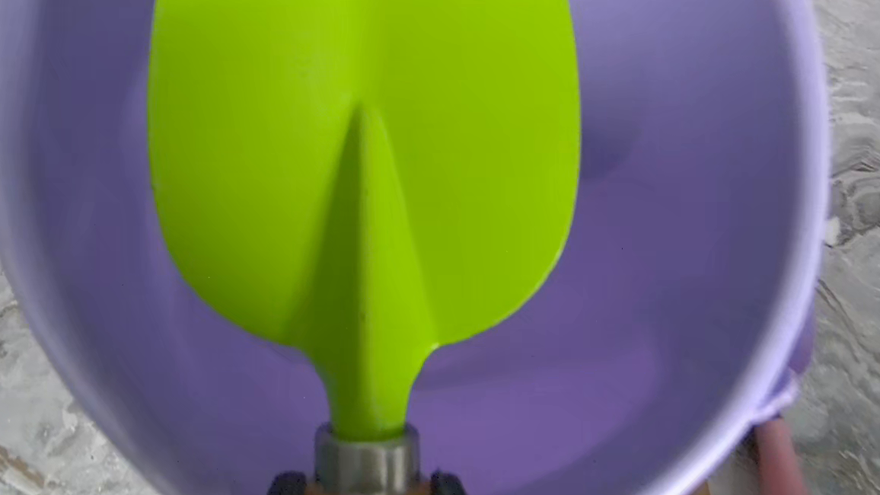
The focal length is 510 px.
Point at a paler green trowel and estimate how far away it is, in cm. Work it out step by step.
Pixel: (365, 122)
Edges: (167, 243), (563, 243)
Size in the image = 563 - 167 = 396 px
True size ≈ 7.2 cm
Depth = focal length × true size / size in the image = 510 × 7.2 / 396 = 9.3 cm
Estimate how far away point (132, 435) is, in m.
0.105
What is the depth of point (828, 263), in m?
0.354
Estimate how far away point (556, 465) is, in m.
0.144
